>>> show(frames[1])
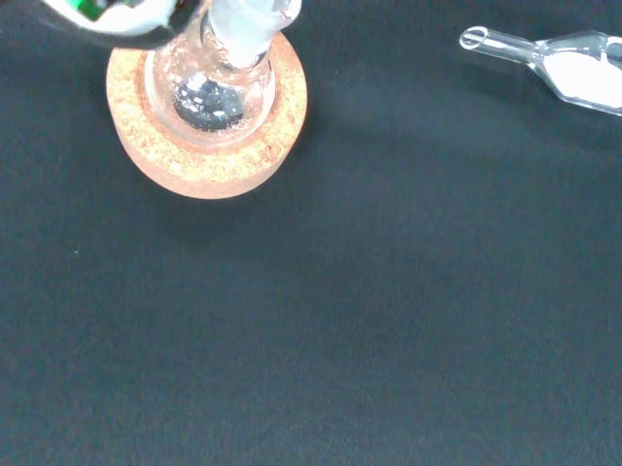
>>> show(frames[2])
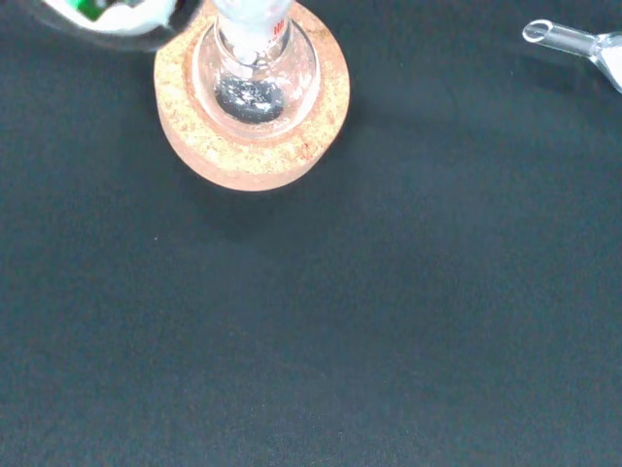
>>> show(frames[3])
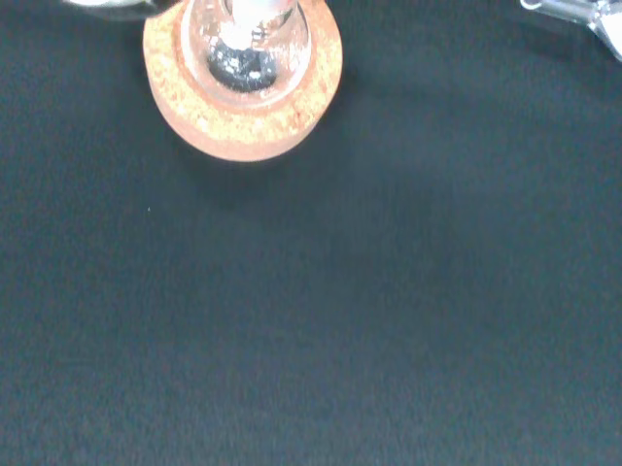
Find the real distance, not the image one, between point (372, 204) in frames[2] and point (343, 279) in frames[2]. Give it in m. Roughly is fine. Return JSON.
{"estimate_m": 0.04}
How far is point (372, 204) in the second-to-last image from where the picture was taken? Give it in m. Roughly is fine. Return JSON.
{"estimate_m": 0.27}
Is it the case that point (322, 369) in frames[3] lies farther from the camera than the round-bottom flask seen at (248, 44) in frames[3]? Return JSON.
{"estimate": true}
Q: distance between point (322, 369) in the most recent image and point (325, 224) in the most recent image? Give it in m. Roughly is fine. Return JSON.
{"estimate_m": 0.06}
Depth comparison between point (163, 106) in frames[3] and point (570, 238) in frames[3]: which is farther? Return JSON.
{"estimate": "point (570, 238) in frames[3]"}
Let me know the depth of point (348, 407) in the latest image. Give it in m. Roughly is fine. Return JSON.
{"estimate_m": 0.26}
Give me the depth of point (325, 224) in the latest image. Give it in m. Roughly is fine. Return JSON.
{"estimate_m": 0.26}
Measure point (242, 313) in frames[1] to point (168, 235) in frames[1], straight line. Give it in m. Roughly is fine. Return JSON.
{"estimate_m": 0.05}
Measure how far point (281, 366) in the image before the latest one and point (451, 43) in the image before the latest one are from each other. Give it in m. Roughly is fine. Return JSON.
{"estimate_m": 0.18}
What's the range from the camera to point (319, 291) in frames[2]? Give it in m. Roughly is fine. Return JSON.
{"estimate_m": 0.26}
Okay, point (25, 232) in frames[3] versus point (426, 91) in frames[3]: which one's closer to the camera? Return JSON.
{"estimate": "point (25, 232) in frames[3]"}
